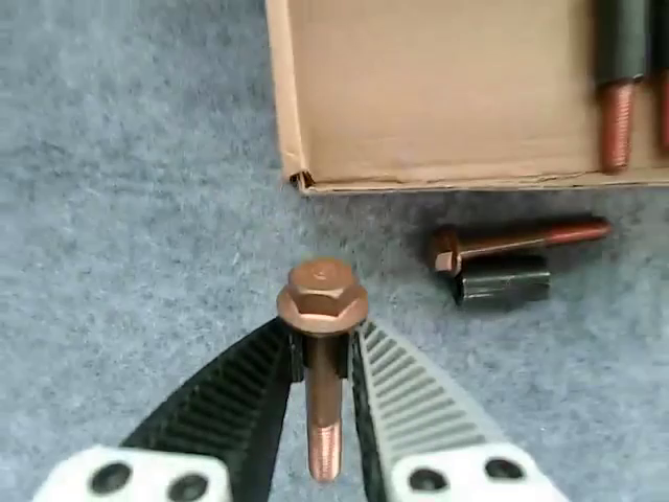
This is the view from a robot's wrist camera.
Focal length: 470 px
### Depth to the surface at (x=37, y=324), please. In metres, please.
0.190 metres.

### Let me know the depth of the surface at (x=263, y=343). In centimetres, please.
10.9 centimetres.

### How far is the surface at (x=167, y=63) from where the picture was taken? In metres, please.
0.182 metres.

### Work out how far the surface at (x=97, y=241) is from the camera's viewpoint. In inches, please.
7.4 inches.

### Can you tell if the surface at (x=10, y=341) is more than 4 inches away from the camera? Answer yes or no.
Yes.

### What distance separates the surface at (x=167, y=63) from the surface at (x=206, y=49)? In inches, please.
0.6 inches.

